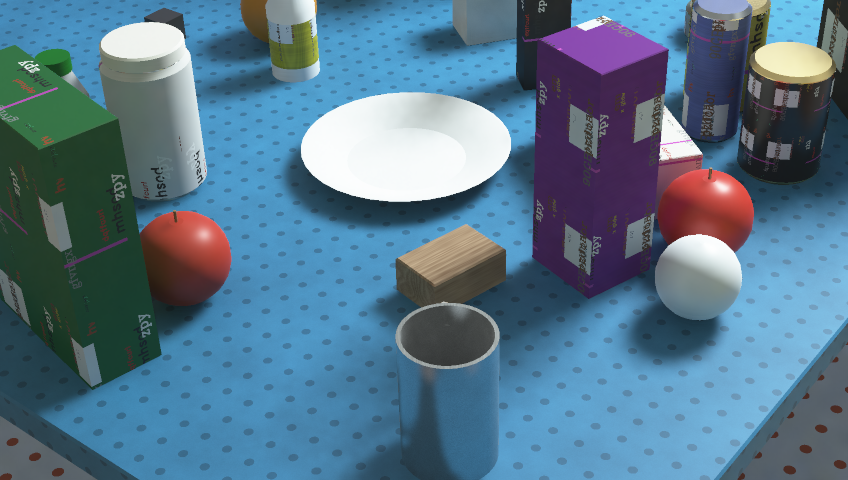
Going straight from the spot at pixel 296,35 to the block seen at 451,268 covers 40.8 cm.
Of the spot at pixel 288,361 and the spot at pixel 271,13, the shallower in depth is the spot at pixel 288,361.
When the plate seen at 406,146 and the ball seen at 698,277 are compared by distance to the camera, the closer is the ball.
